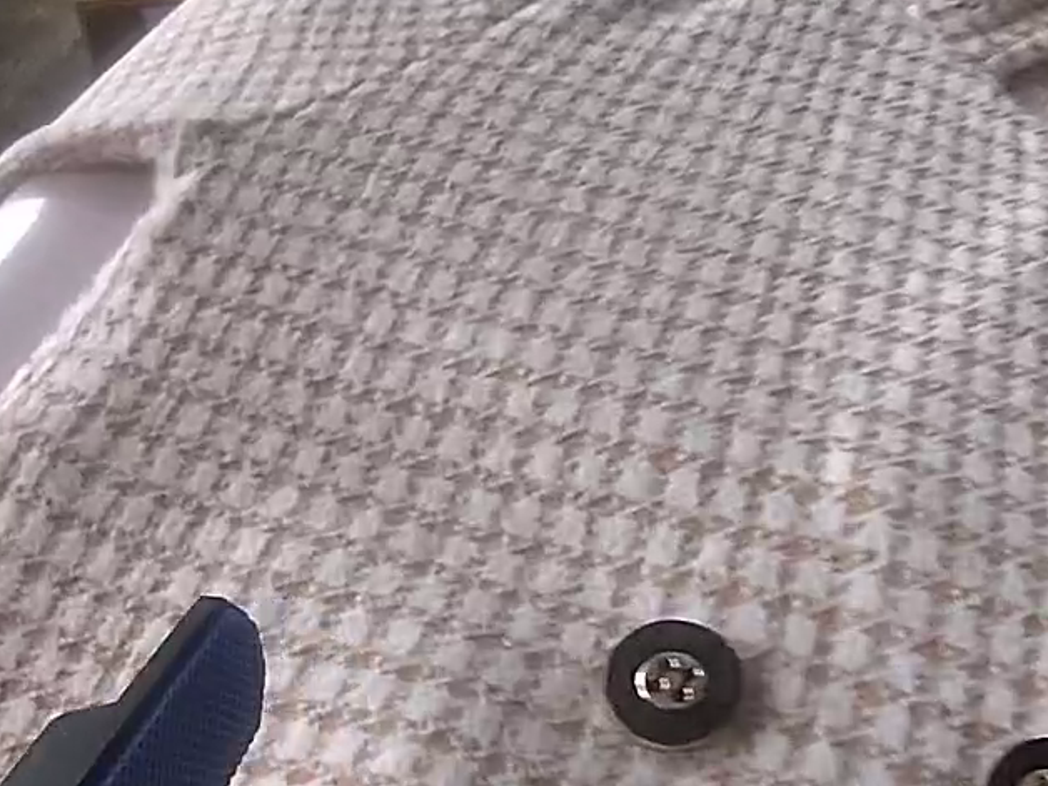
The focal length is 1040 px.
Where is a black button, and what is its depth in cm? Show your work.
Position in the image: (676, 681)
Edge pixels: (606, 684), (741, 684)
Span in pixels = 741 - 606 = 135 px
Actual span ≈ 2.8 cm
Distance from the camera = focal length · actual span / span in pixels = 1040 · 2.8 / 135 = 21.6 cm
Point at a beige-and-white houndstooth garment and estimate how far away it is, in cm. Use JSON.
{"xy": [564, 282], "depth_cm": 27.8}
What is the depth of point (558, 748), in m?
0.194
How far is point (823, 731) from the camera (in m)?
0.200
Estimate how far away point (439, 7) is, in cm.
36.3
